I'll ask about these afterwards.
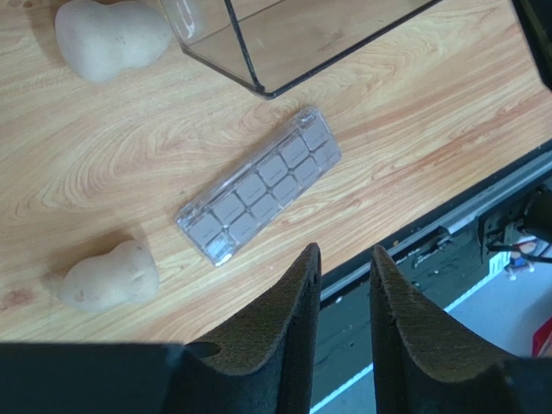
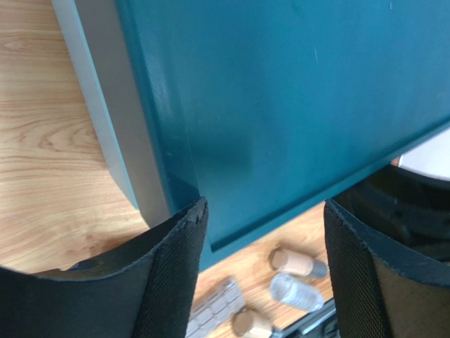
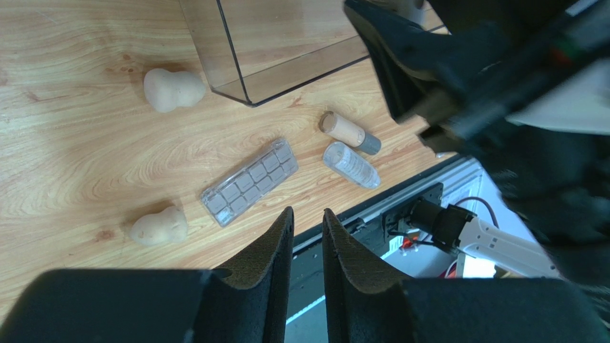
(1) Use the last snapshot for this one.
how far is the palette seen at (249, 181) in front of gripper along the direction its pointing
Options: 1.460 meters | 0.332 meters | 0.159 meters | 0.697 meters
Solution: 0.159 meters
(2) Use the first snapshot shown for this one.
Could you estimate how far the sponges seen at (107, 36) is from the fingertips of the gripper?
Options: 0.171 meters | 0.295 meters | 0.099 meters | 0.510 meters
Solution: 0.171 meters
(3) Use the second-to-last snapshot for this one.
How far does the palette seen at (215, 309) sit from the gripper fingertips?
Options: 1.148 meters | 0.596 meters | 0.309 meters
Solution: 0.309 meters
